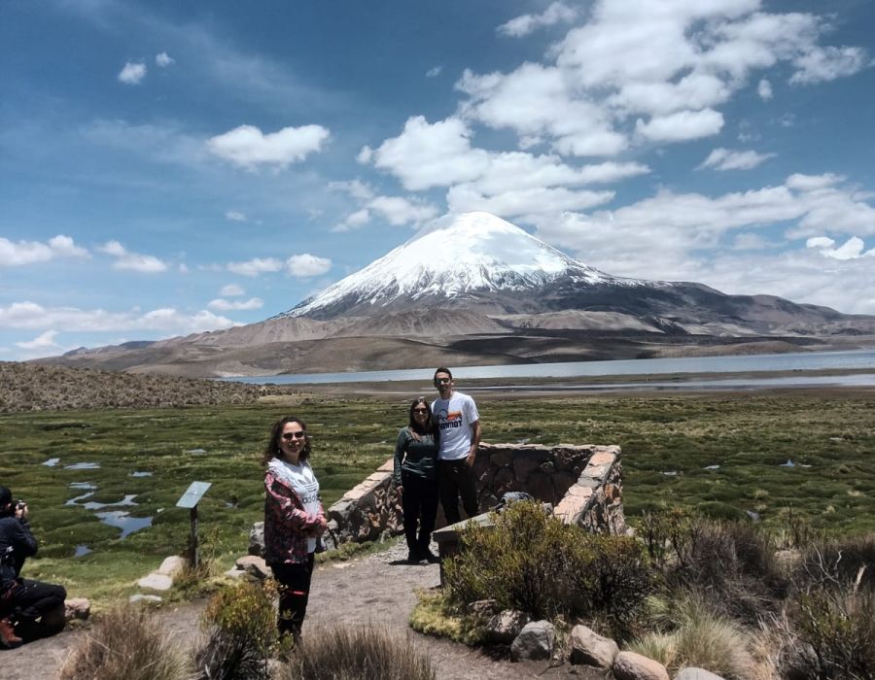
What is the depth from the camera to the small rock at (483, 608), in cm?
699.6
